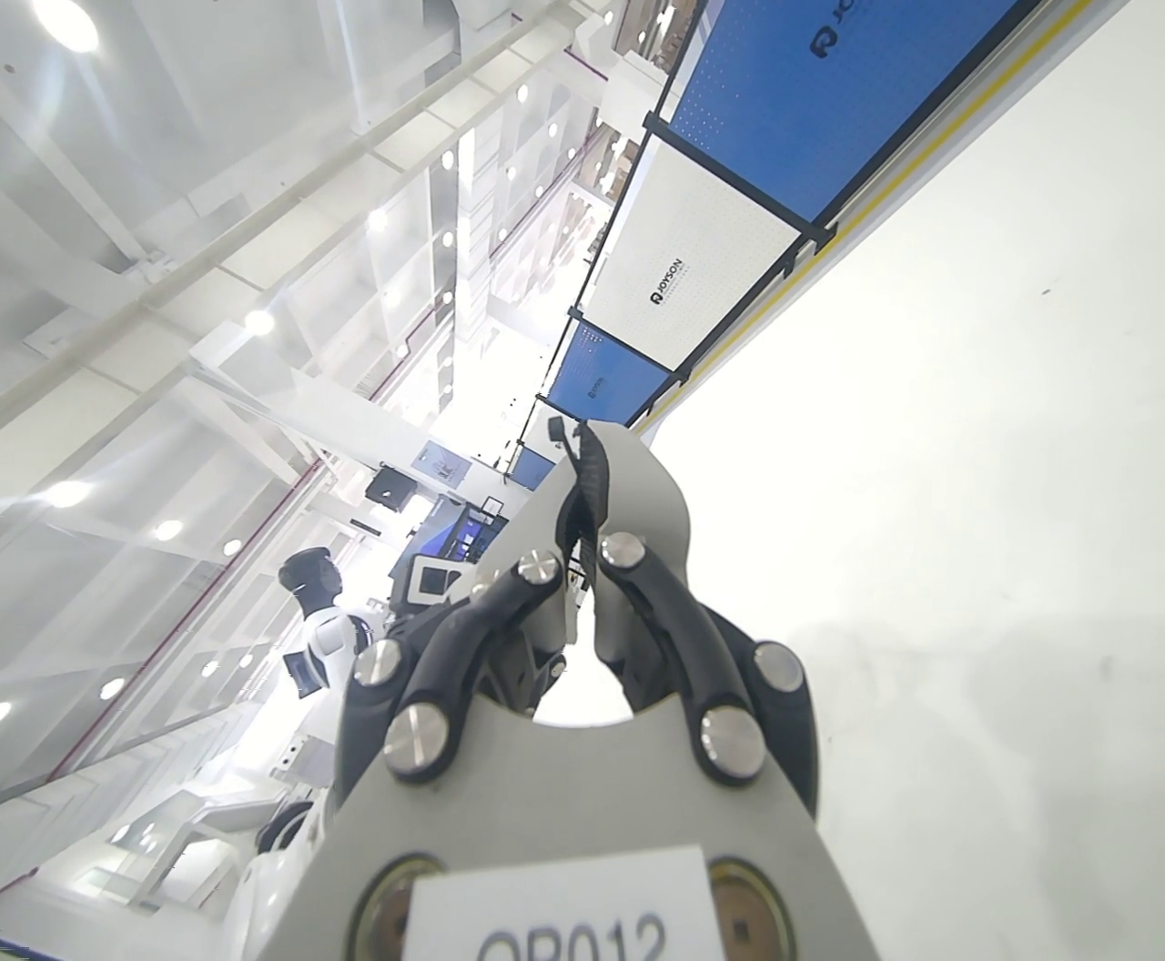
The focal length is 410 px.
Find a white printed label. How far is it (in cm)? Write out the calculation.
Location: (644, 905)
Edge pixels: (410, 903), (712, 903)
Size in pixels = 712 - 410 = 302 px
Real size ≈ 3.4 cm
Distance from the camera = focal length · real size / size in pixels = 410 · 3.4 / 302 = 4.6 cm
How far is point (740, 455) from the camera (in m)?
0.40
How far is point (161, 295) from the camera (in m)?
2.62
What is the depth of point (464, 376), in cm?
575.7
